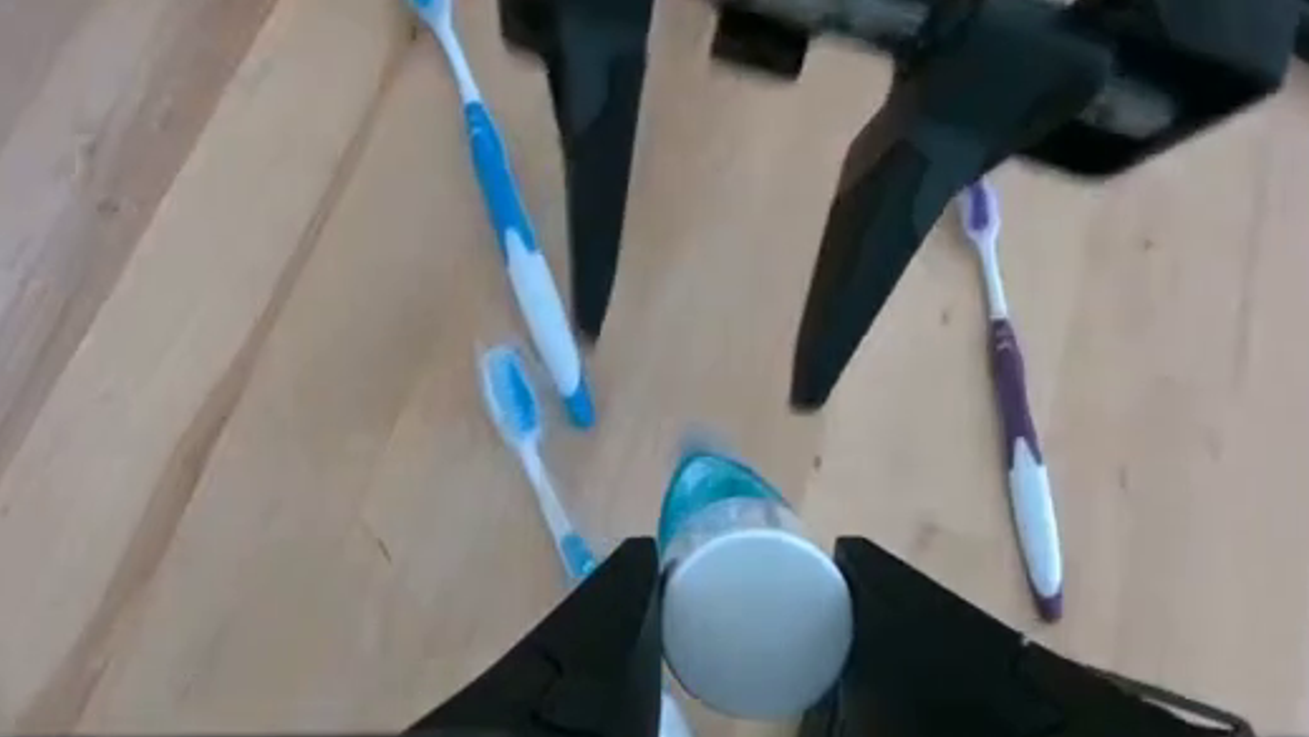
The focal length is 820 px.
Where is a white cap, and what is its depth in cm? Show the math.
Location: (752, 594)
Opposite edges: (756, 528), (756, 718)
Apparent size = 718 - 528 = 190 px
Real size: about 2.2 cm
Distance from the camera = focal length * real size / apparent size = 820 * 2.2 / 190 = 9.5 cm
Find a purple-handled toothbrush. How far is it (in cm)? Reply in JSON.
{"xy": [1027, 473], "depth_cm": 31.4}
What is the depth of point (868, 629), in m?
0.09
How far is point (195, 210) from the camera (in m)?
0.26
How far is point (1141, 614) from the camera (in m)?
0.32
